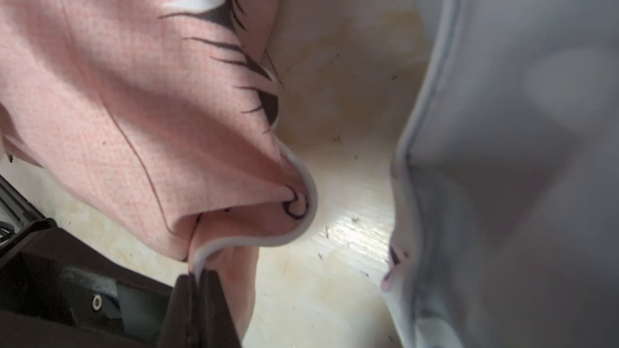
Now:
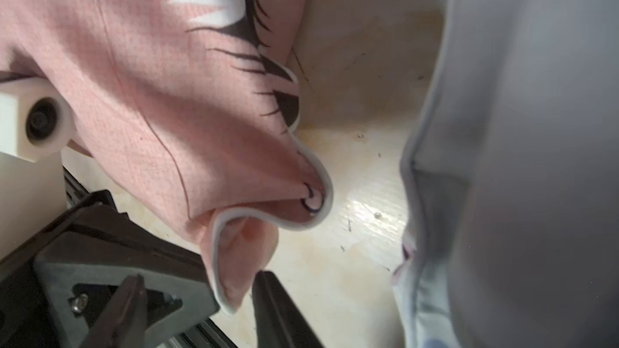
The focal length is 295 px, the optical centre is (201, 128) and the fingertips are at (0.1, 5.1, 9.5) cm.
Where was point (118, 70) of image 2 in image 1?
[79, 58]
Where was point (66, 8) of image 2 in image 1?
out of view
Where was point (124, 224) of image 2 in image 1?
[78, 251]
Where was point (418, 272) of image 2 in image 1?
[417, 275]
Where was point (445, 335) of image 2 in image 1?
[446, 341]
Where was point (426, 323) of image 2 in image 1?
[425, 330]
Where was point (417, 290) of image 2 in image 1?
[415, 295]
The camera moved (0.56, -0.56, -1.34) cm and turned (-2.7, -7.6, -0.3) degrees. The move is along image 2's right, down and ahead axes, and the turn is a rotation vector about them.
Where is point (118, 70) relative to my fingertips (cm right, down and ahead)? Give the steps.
Match in image 1: (79, 58)
Lens distortion: small
Corrected for the turn = (79, 58) rotated by (2.7, 7.6, 0.3) degrees = (122, 46)
Parallax in y = 46 - 70 = -24 px
Pixels from centre = 46 - 128 = -82 px
Depth = (focal length * move down - pixels from centre * move ahead) / parallax = (295 * (-0.56) - (-82) * (-1.34)) / (-24) = (-165.2 - 109.88) / (-24) = -275.08 / (-24) = 11.5 cm
Right of the camera ~ -3.2 cm
Down from the camera ~ -2.1 cm
Offset = (right, down, depth) - fingertips = (-3.2, -2.1, 11.5) - (0.1, 5.1, 9.5) = (-3.3, -7.2, 2.0) cm
Between the fingers? no
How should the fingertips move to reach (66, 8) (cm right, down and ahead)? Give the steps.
Match in image 1: out of view, so can't triangulate
Depth by eye ~ 10.5 cm
Right of the camera ~ -4.8 cm
Down from the camera ~ -4.0 cm
Offset = (right, down, depth) - fingertips = (-4.8, -4.0, 10.5) - (0.1, 5.1, 9.5) = (-4.9, -9.1, 1.0) cm
Between the fingers? no
